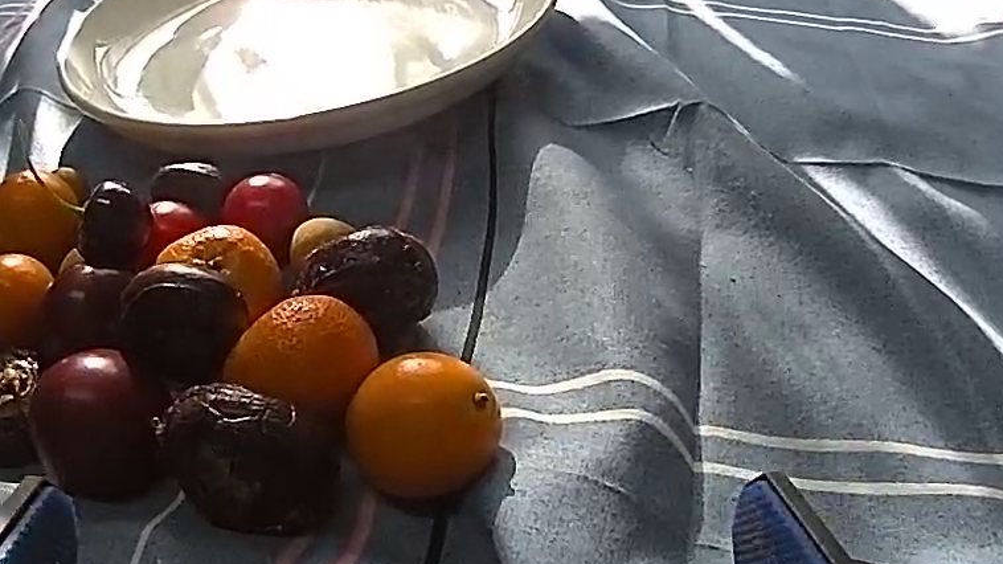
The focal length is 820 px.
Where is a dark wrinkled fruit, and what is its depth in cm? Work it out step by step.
Position in the image: (244, 453)
Edges: (161, 443), (338, 478)
Size in pixels = √((338 − 161)² + (478 − 443)²) = 180 px
Physical size ≈ 4.5 cm
Distance from the camera = focal length × physical size ÷ size in pixels = 820 × 4.5 ÷ 180 = 20.5 cm
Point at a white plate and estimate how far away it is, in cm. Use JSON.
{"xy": [332, 29], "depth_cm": 42.9}
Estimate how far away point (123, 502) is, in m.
0.208
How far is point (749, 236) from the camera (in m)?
0.275
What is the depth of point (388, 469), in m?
0.199
